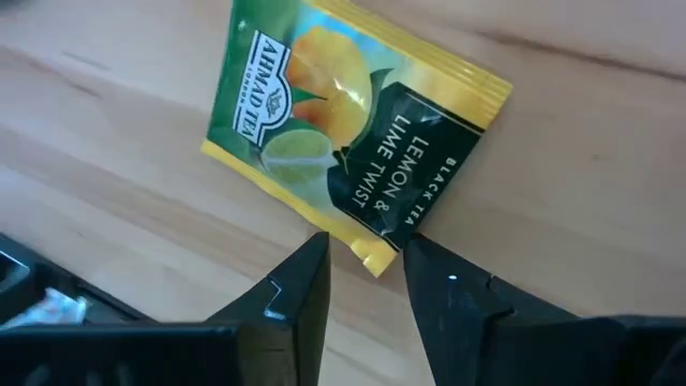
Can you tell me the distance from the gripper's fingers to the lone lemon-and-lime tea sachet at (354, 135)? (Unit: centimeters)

3.8

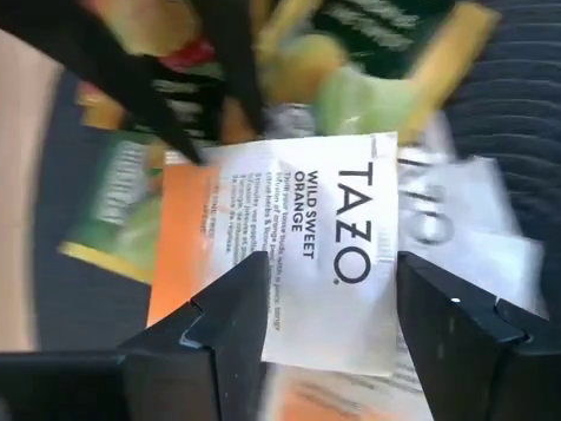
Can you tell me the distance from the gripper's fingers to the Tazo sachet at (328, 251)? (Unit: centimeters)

0.7

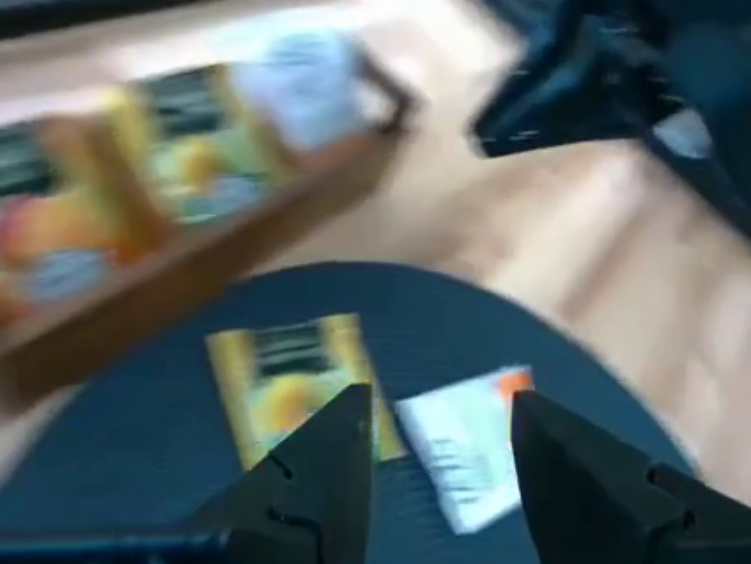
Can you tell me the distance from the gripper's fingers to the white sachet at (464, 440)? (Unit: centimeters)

18.6

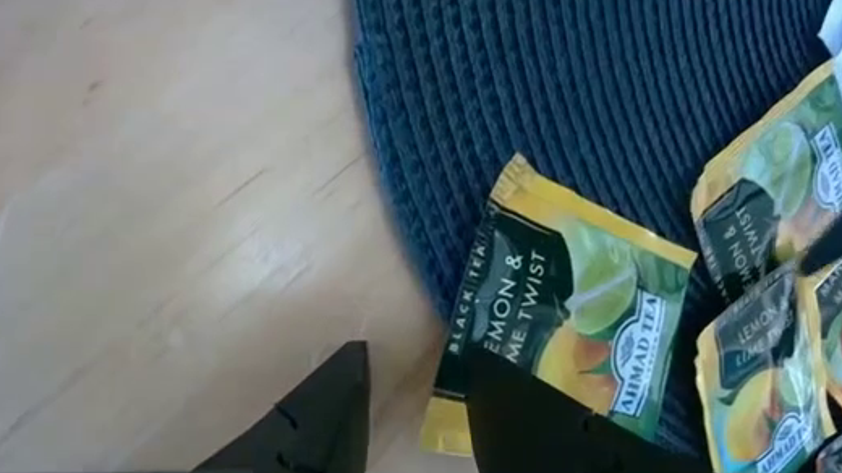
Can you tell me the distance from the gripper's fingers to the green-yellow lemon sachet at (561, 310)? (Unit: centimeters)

3.7

